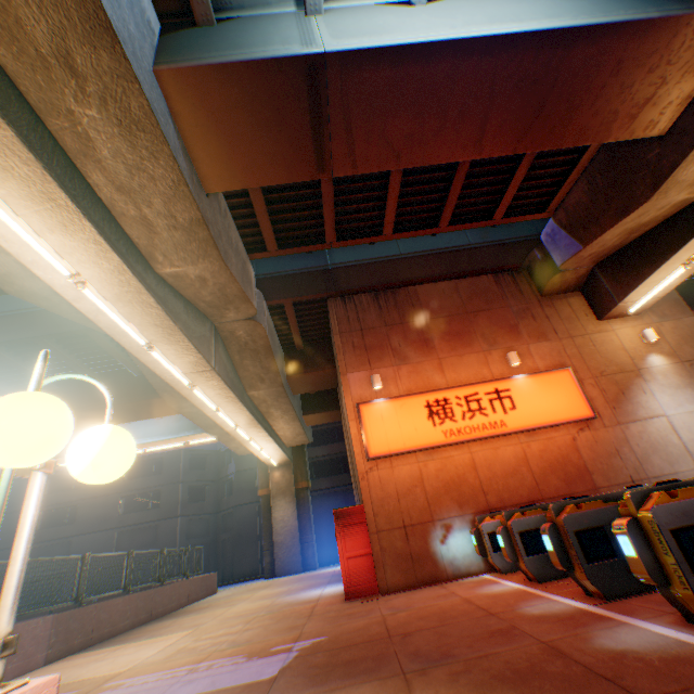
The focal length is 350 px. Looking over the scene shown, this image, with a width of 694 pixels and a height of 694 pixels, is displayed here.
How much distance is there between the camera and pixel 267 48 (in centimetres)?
526

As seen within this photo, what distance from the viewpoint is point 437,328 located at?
11.8m

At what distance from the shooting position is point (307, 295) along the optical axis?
41.4 feet

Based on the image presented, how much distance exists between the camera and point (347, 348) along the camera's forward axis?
37.6 feet

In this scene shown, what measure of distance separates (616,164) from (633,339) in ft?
19.2

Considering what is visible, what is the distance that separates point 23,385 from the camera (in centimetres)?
1484

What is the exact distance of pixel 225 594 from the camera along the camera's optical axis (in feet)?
50.9

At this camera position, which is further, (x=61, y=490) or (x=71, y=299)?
(x=61, y=490)

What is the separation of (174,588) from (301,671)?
40.5 ft

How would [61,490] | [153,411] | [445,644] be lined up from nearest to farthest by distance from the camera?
[445,644] < [153,411] < [61,490]

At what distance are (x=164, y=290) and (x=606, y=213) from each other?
36.4ft

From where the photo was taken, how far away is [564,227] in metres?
10.6

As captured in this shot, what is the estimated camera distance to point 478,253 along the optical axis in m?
13.4

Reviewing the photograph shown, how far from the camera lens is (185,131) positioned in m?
5.82

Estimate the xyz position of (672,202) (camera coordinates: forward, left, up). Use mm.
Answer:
(8195, -7696, 3419)

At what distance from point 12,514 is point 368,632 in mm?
42241

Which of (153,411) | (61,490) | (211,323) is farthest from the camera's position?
(61,490)

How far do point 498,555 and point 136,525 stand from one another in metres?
34.2

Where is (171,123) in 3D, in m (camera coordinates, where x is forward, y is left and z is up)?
(5.43, 2.74, 3.50)

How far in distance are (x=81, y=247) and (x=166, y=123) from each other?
96.6 inches

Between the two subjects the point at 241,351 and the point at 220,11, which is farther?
the point at 241,351

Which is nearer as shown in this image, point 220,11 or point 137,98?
point 137,98

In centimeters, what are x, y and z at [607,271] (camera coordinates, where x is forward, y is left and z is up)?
(1105, -831, 240)
